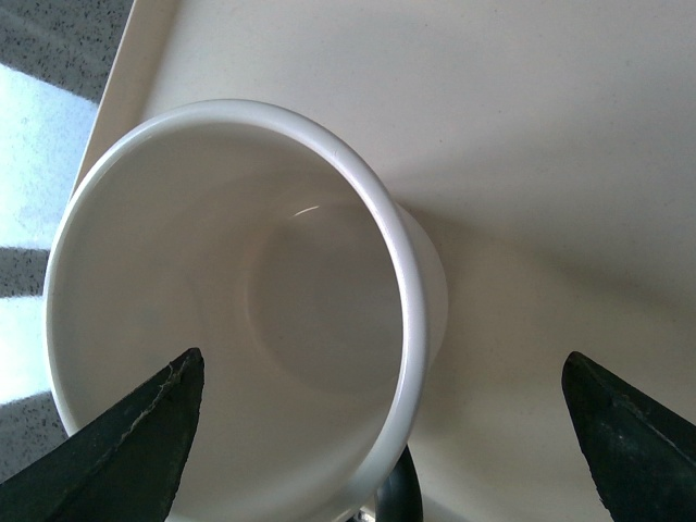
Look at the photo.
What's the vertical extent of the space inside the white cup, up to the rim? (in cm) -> 8.7 cm
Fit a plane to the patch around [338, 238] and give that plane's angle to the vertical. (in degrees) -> 88°
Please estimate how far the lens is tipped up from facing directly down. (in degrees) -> 19°
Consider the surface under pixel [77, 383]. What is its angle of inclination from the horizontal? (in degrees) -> 64°
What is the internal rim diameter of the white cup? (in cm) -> 8.5 cm
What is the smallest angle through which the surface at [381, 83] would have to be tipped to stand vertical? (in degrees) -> 90°
